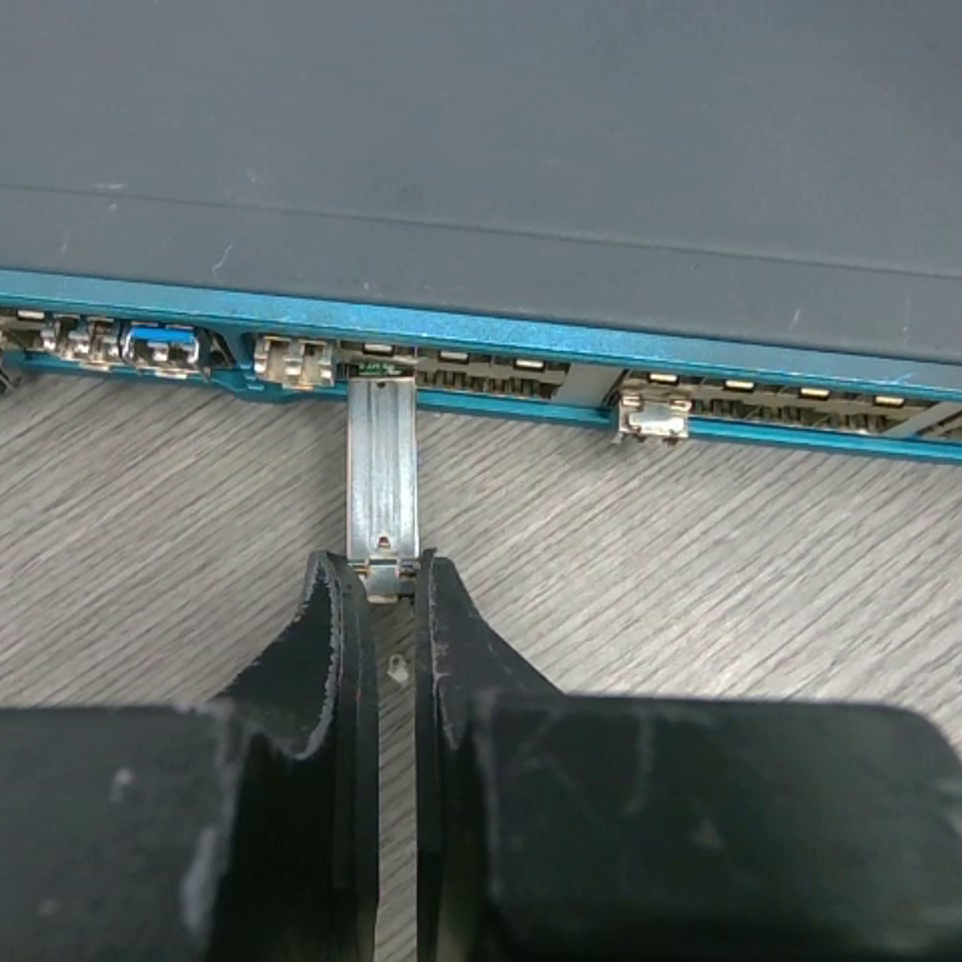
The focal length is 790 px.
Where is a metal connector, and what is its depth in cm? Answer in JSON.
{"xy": [381, 510], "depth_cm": 14.9}
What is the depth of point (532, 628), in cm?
16.1
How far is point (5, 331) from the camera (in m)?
0.156
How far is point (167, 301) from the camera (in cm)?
13.2
